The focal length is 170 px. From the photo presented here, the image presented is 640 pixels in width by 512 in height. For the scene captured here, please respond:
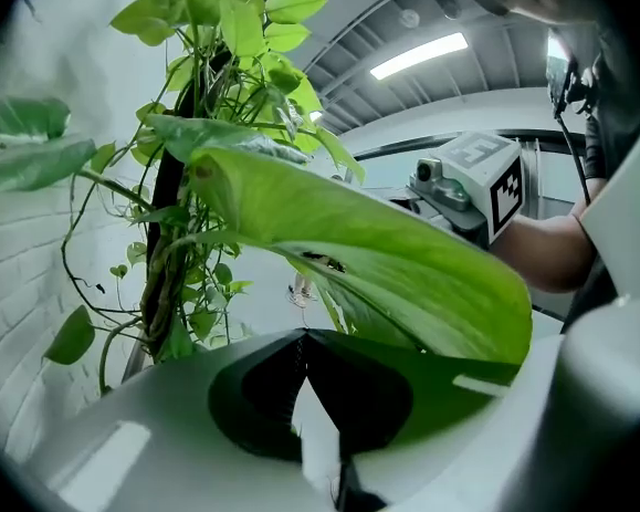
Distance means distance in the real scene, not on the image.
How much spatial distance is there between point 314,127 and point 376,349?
0.41m

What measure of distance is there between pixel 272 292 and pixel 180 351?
2.03 m

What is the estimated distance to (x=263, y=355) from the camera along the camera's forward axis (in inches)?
2.72

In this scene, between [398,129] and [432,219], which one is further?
[398,129]

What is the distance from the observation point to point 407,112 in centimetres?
218.5

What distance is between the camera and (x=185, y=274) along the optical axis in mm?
282

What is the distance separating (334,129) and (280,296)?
397.5 cm

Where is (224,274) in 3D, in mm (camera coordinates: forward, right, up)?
(336, -210, -44)

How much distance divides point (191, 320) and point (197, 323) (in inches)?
0.58

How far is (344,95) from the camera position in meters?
2.23

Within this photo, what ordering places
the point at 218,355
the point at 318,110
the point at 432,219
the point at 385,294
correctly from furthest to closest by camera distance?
1. the point at 318,110
2. the point at 432,219
3. the point at 385,294
4. the point at 218,355

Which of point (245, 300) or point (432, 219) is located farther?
point (245, 300)

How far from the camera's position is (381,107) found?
2.38 m

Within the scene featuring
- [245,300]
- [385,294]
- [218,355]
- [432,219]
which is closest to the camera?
[218,355]

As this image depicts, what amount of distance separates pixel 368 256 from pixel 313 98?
409mm

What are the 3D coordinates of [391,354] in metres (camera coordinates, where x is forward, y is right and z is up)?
(0.070, 0.034, -0.046)

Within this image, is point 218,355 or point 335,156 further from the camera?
point 335,156

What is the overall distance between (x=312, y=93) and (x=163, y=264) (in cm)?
48.1

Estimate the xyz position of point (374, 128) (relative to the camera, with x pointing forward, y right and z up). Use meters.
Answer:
(2.787, 1.133, 2.538)

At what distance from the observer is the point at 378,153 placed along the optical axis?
2.71 m

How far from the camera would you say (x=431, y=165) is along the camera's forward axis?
0.430 feet

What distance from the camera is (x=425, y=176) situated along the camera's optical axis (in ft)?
0.47

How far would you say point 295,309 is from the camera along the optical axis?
1937 mm
